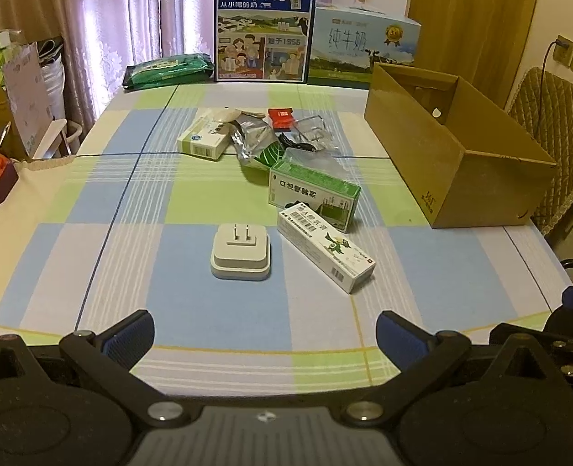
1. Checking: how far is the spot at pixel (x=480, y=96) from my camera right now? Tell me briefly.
Depth: 22.4 inches.
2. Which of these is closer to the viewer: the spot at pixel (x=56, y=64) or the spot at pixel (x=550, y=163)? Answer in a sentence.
The spot at pixel (x=550, y=163) is in front.
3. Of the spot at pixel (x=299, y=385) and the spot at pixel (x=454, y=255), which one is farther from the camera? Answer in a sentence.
The farther one is the spot at pixel (x=454, y=255).
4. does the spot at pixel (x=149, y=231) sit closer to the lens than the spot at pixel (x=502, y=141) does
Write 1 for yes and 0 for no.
1
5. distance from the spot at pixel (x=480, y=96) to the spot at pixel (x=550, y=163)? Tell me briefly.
roughly 9.6 inches
